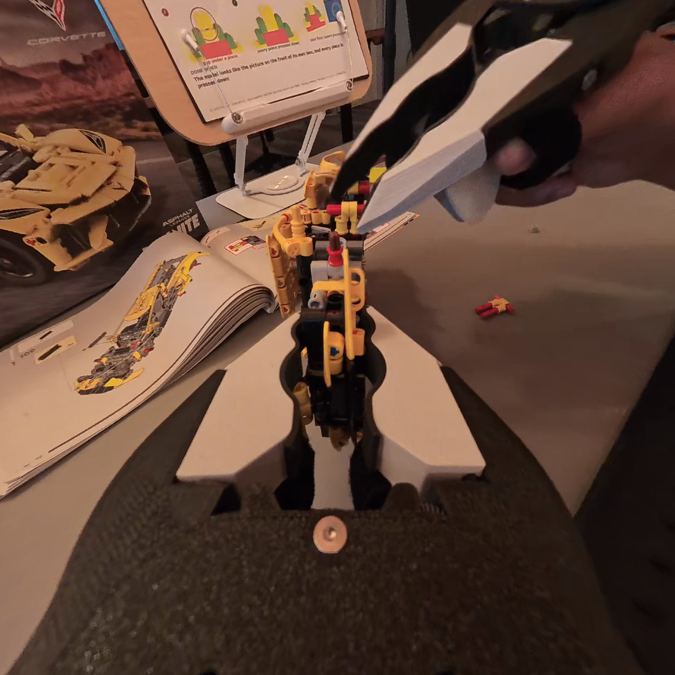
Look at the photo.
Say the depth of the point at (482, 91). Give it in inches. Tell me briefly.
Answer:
Looking through the camera, the point at (482, 91) is about 4.7 in away.
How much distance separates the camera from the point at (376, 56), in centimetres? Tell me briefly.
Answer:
In camera coordinates, the point at (376, 56) has a depth of 336.9 cm.
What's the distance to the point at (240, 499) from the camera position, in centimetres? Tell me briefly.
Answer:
In this image, the depth of the point at (240, 499) is roughly 6.4 cm.
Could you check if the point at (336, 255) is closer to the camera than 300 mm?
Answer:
yes
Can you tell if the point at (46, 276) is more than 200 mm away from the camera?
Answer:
yes
